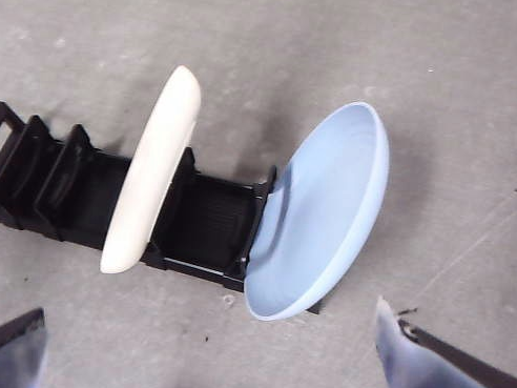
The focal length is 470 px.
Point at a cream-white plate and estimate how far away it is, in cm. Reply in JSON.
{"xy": [153, 169], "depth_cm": 34.6}
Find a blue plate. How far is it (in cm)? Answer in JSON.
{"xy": [318, 212], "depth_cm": 43.3}
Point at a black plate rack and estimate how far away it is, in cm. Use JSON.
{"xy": [52, 181], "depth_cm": 50.9}
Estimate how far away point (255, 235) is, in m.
0.49
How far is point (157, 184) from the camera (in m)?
0.35
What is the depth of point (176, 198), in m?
0.50
